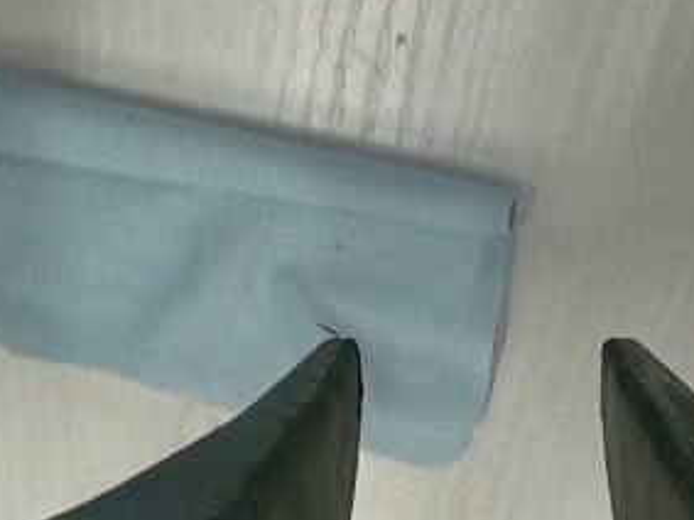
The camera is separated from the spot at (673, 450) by 9.4 centimeters.
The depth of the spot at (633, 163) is 16.1 centimeters.
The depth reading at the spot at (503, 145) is 16.9 centimeters.
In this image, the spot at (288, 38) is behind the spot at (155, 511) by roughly 9.2 centimeters.
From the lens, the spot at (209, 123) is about 19.0 centimeters away.
